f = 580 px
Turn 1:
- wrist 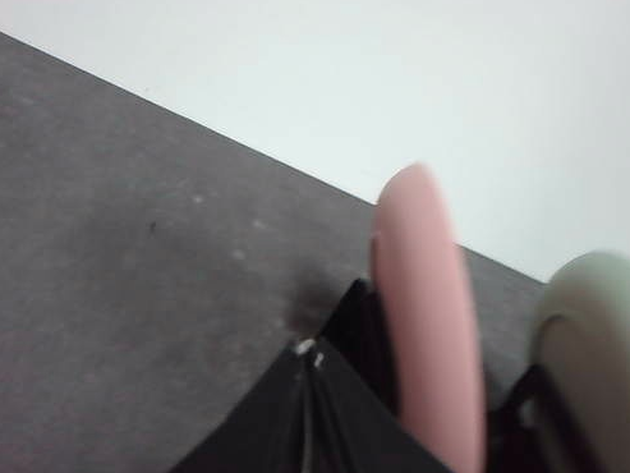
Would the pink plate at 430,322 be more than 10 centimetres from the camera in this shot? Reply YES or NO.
YES
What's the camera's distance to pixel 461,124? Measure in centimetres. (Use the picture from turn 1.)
73.7
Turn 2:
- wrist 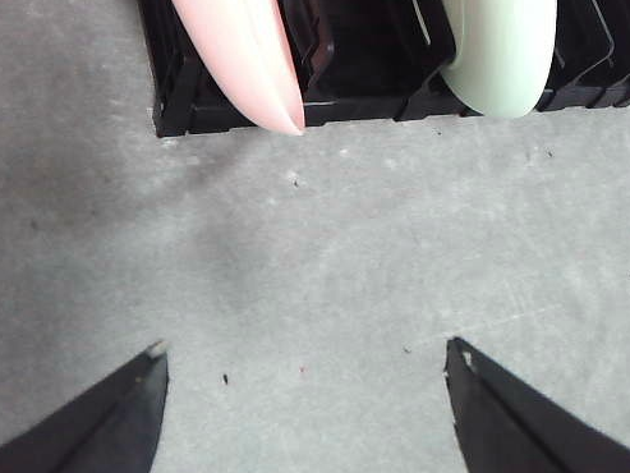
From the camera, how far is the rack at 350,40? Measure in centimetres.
38.7
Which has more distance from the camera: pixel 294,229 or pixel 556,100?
pixel 556,100
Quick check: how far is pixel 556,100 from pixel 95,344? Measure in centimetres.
36.2
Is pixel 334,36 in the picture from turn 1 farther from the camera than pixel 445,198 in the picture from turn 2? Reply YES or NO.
YES
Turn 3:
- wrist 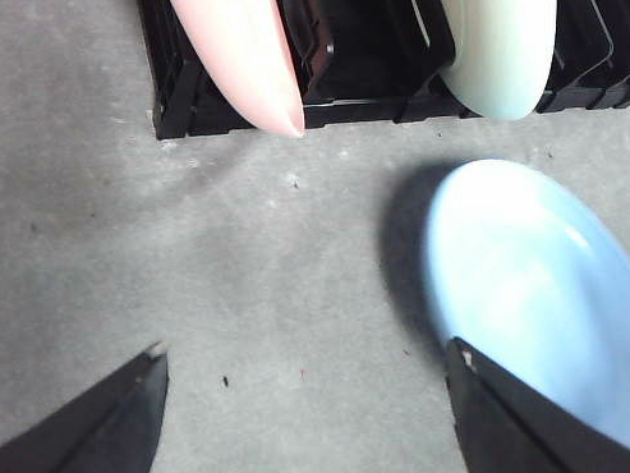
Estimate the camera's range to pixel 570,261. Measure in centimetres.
42.1
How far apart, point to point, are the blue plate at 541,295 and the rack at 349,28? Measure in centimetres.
22.5
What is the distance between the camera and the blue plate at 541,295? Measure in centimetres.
40.3
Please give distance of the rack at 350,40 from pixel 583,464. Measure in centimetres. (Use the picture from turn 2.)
34.9
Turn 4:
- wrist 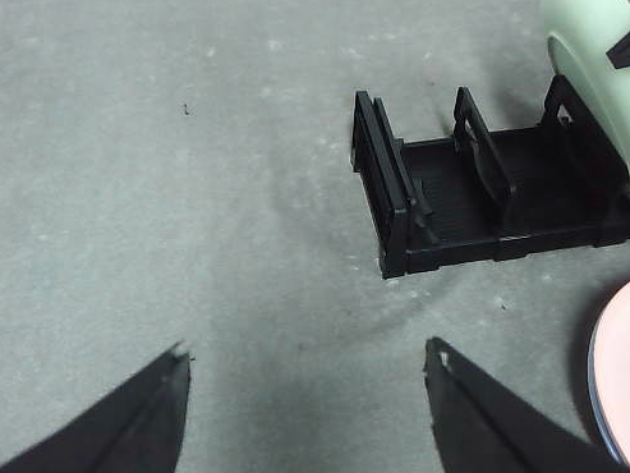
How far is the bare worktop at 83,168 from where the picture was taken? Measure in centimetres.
49.2
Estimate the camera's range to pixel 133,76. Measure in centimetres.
56.2
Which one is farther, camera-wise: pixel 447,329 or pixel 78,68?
pixel 78,68
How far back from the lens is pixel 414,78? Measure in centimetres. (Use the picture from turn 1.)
70.5
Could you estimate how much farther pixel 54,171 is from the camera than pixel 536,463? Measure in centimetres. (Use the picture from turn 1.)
6.2
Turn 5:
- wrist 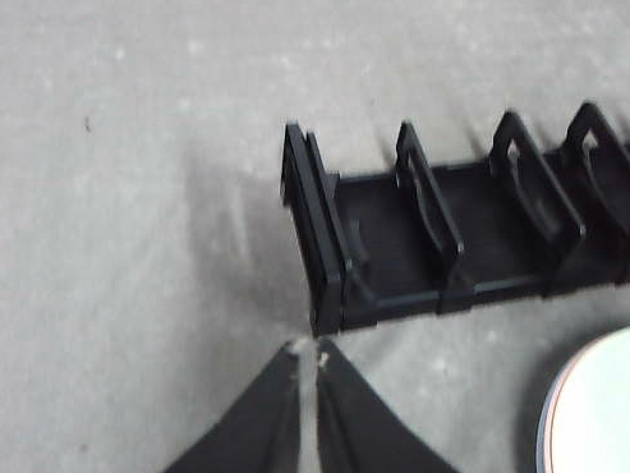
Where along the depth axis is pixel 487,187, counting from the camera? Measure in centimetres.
43.7
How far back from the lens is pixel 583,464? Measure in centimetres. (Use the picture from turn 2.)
7.8
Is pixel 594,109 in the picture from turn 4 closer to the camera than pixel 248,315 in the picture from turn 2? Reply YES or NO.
NO
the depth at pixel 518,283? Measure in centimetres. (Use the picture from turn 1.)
81.6
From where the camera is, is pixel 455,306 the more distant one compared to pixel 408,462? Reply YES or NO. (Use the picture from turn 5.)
YES
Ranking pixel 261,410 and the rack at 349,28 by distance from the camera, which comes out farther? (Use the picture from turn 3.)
rack at 349,28
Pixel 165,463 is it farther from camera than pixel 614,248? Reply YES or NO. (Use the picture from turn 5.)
NO
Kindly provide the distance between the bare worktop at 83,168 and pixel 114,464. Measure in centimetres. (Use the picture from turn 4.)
44.8
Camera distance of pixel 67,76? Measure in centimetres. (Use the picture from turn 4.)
56.3
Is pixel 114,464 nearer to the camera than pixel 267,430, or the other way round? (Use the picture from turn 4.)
pixel 114,464
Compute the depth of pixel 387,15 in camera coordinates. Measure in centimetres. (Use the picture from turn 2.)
38.6
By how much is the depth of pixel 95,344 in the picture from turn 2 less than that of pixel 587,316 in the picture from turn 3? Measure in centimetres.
12.6
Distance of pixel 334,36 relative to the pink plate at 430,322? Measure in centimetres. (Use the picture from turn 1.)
48.6
